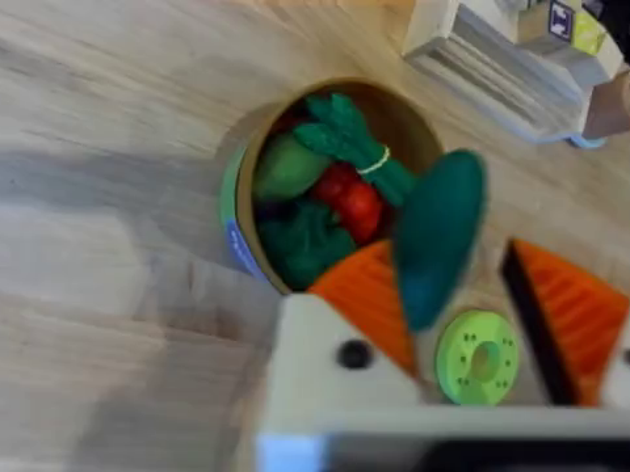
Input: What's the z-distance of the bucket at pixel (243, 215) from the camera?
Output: Roughly 246mm from the viewpoint.
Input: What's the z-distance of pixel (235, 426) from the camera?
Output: Roughly 341mm from the viewpoint.
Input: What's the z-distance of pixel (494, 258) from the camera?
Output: Roughly 457mm from the viewpoint.
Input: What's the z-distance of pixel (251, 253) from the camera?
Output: Roughly 251mm from the viewpoint.
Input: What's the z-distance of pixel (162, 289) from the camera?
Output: Roughly 320mm from the viewpoint.
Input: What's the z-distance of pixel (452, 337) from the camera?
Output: Roughly 412mm from the viewpoint.
